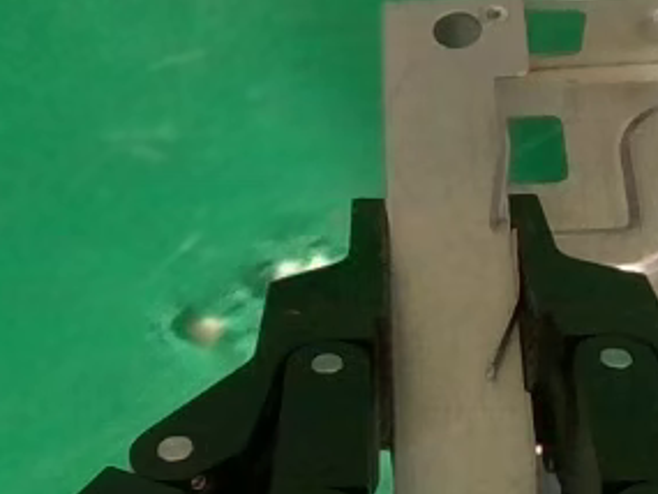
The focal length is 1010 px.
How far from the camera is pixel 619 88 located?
185 mm

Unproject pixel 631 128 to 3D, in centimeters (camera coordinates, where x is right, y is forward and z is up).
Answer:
(5.6, 18.2, 2.2)

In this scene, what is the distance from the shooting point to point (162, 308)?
22.8cm

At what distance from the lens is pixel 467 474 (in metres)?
0.136

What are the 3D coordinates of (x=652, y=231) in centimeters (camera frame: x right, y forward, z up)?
(5.7, 17.5, 0.3)

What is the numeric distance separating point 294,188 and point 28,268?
0.068 m

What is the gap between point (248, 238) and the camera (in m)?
0.225

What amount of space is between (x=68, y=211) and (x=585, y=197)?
12.5 centimetres

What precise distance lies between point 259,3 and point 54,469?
0.383 ft

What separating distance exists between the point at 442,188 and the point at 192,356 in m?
0.089

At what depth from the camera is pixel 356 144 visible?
8.71 inches

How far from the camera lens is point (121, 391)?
0.227m

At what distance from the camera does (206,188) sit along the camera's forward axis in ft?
0.758

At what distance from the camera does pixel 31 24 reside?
258mm

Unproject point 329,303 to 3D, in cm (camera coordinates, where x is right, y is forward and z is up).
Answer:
(0.0, 13.3, -0.7)

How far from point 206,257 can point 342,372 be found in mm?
112

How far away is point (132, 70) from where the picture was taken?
0.245m
